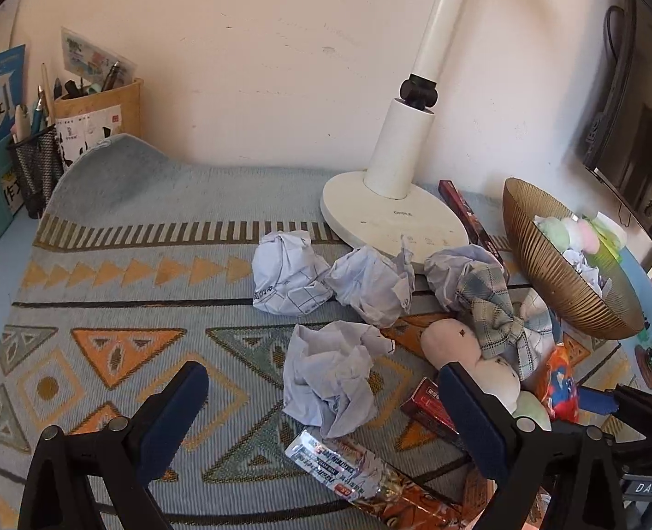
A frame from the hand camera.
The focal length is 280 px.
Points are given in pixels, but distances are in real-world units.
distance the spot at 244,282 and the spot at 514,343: The spot at 244,282 and the spot at 514,343 are 18.1 centimeters apart.
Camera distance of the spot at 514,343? From the look of it, the spot at 514,343 is 14.3 centimeters from the camera.
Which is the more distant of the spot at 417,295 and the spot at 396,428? Between the spot at 417,295 and the spot at 396,428, the one lying at greater depth is the spot at 417,295.
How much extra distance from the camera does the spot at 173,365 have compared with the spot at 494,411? Subtracting the depth of the spot at 494,411 from that of the spot at 173,365 gives 6.6 centimeters.
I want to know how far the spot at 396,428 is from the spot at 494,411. The 3D distance between the spot at 396,428 and the spot at 494,411 comes to 8.1 centimeters.
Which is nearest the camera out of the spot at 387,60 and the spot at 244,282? Between the spot at 387,60 and the spot at 244,282, the one that comes first in depth is the spot at 244,282.
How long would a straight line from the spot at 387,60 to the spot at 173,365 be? The vector from the spot at 387,60 to the spot at 173,365 has a length of 33.7 centimeters.
